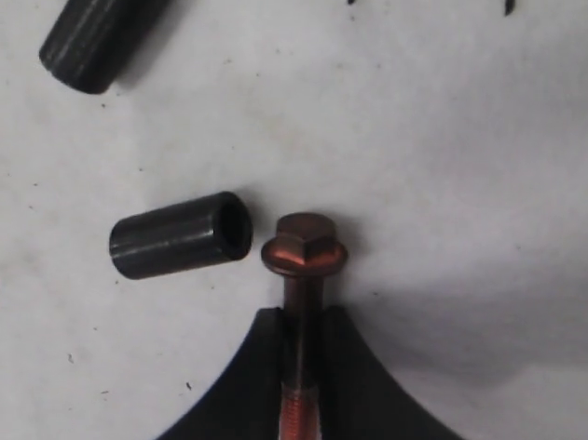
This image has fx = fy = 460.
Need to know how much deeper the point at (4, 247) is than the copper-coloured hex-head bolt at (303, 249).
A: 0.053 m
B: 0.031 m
A
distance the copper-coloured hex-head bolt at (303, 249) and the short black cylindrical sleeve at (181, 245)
0.027 m
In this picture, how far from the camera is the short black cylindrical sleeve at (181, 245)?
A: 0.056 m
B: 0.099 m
B
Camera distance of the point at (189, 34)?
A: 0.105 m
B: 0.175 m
A
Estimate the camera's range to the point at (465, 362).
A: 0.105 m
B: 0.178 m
A
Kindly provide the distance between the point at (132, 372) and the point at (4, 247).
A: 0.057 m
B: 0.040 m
A
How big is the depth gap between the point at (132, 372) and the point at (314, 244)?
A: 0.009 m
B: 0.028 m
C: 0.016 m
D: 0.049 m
D
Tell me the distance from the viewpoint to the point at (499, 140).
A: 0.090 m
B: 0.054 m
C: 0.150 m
A
